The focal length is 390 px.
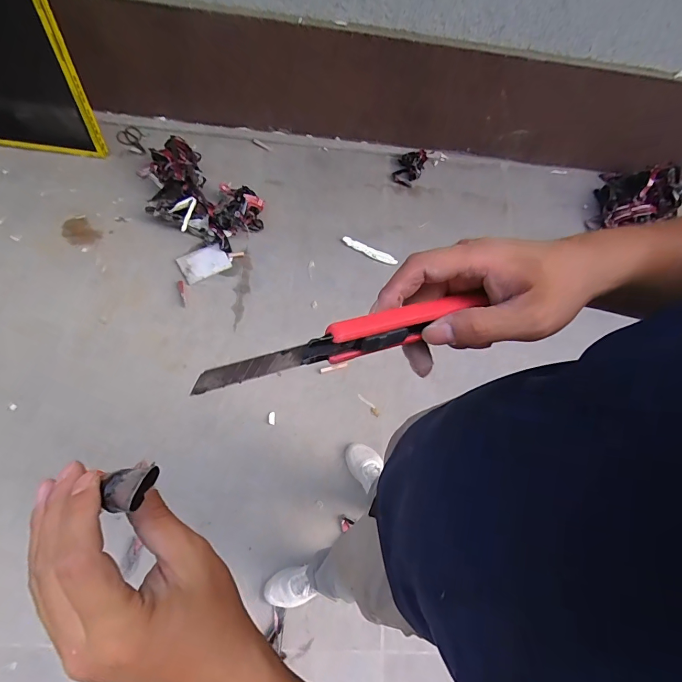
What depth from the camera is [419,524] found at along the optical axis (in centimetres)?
40.0

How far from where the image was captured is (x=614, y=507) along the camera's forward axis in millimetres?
223

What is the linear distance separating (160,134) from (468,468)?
2.040 meters

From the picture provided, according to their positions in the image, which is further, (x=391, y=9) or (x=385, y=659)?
(x=391, y=9)

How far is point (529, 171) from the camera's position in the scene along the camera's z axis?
187.8cm

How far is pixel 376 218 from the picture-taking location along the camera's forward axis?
1757mm

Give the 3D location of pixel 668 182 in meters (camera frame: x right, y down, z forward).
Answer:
(1.574, -0.761, 1.885)

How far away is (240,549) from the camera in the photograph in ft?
4.174

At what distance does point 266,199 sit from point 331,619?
5.296 ft

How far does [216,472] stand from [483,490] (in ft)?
3.945

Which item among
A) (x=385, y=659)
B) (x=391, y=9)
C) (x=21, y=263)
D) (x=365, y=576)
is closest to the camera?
(x=365, y=576)

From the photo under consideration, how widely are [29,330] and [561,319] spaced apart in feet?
6.095

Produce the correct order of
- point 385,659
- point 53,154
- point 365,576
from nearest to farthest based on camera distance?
point 365,576
point 385,659
point 53,154

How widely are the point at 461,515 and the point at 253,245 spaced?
1502 mm

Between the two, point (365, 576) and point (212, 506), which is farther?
point (212, 506)

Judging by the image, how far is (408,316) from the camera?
250 millimetres

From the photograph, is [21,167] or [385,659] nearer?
[385,659]

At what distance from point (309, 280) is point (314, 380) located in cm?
43.9

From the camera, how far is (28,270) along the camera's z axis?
61.47 inches

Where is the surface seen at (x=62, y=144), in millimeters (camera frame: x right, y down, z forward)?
(-1273, -899, 1793)

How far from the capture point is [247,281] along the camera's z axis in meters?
1.611

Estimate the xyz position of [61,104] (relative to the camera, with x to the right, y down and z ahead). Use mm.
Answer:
(-1166, -986, 1636)

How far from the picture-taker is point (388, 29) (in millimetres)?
1429
